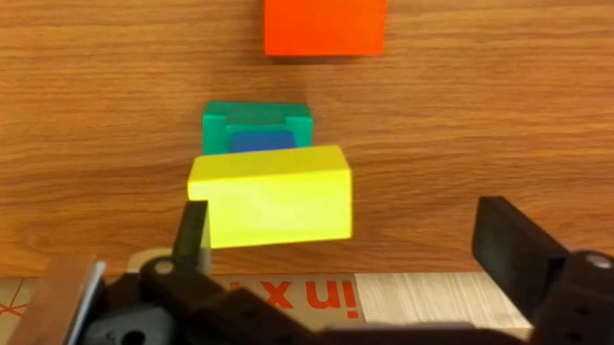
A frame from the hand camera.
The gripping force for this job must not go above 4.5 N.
At what distance from the camera does the yellow block located at [278, 202] appear in centimeters?
Answer:
18.2 cm
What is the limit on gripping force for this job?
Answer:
The gripping force limit is 4.5 N.
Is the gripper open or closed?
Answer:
The gripper is open.
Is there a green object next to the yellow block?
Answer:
Yes, there is a green object next to the yellow block.
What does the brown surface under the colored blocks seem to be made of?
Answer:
Wood, or a wood-look material
So how far is the spot at [532, 52] from the yellow block located at [278, 202] in centimeters?
Answer:
19.2 cm
Please compare the spot at [304, 208] and the spot at [389, 94] and say which is nearer to the camera.
Answer:
The spot at [304, 208]
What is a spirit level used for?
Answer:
A spirit level is used to check whether a surface is perfectly horizontal or vertical.
